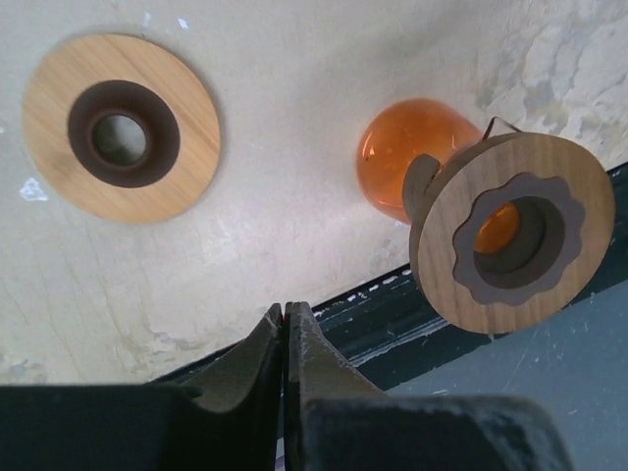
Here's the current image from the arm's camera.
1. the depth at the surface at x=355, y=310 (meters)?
0.364 meters
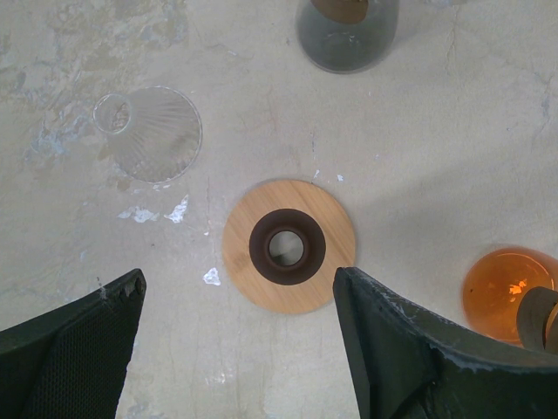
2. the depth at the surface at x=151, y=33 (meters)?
0.362 meters
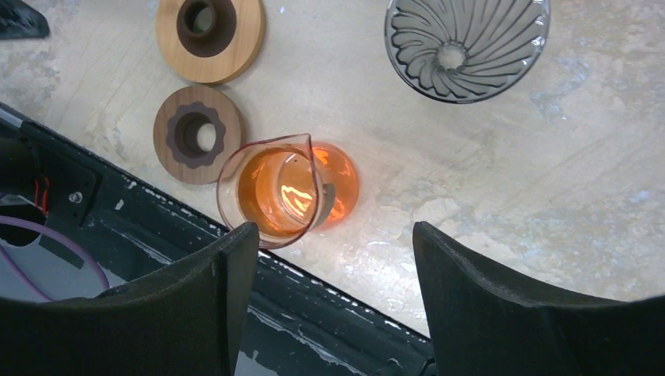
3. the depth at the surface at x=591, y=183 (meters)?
0.300 meters
